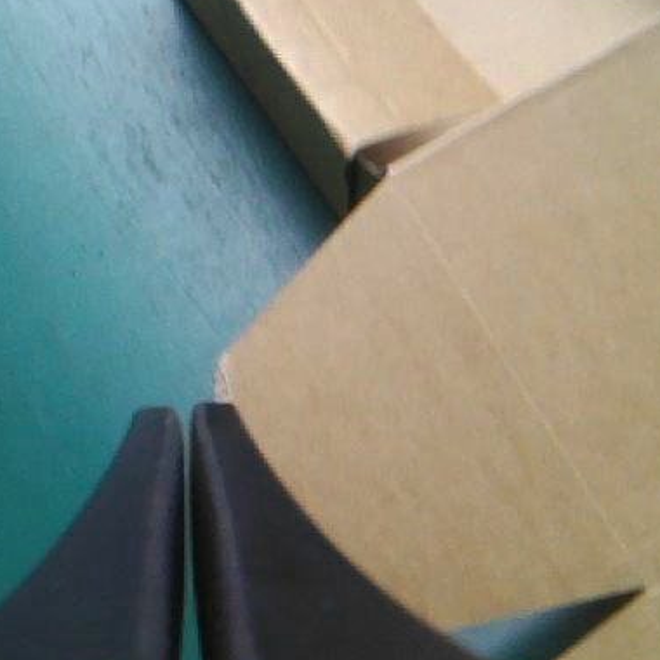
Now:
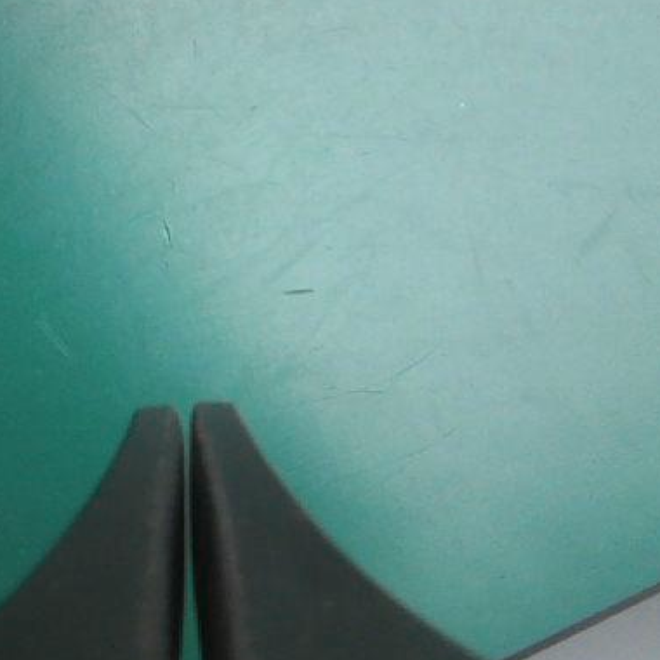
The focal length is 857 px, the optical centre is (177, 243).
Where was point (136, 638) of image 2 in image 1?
on the gripper
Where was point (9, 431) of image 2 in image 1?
out of view
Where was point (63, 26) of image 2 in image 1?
[114, 362]
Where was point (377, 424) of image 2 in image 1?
out of view
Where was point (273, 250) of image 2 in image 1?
hidden
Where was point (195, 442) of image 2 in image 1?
on the gripper
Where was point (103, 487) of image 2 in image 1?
on the gripper
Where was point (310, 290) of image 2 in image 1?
hidden
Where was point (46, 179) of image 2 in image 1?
hidden
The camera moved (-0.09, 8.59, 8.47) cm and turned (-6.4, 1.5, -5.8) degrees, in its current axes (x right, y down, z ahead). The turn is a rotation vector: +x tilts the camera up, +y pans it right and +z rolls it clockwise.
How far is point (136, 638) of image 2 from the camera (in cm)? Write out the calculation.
Match in image 1: it moves with the camera, so can't triangulate
Estimated depth ≈ 6.6 cm
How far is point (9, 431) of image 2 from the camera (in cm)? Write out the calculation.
Match in image 1: out of view, so can't triangulate
Estimated depth ≈ 28.9 cm
